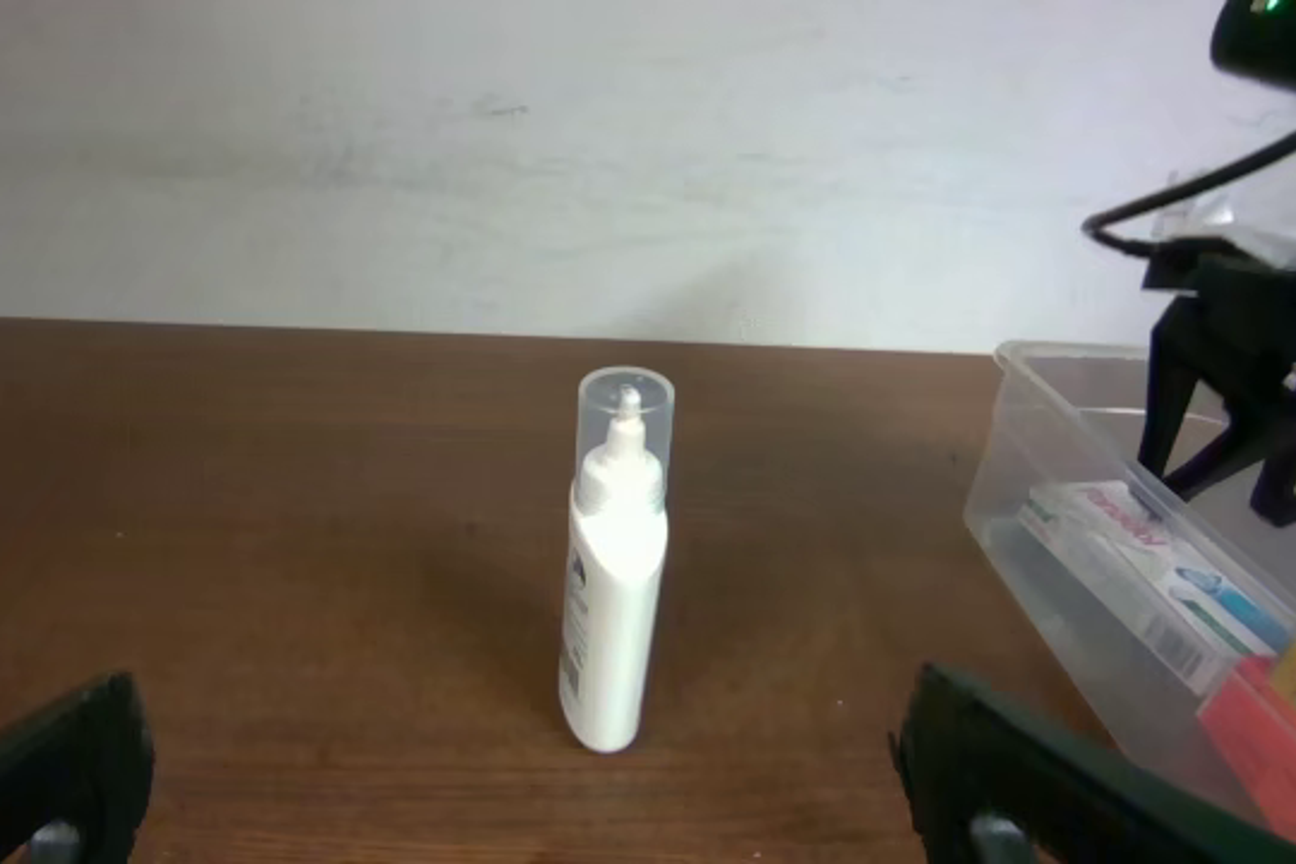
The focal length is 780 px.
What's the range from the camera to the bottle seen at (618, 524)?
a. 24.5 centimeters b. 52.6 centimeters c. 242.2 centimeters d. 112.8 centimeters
a.
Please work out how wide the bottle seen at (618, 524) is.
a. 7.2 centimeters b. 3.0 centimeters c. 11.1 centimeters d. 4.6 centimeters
b.
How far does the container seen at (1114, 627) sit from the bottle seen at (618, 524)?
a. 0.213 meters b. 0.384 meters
a.
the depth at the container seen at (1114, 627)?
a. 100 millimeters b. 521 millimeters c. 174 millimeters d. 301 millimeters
d.
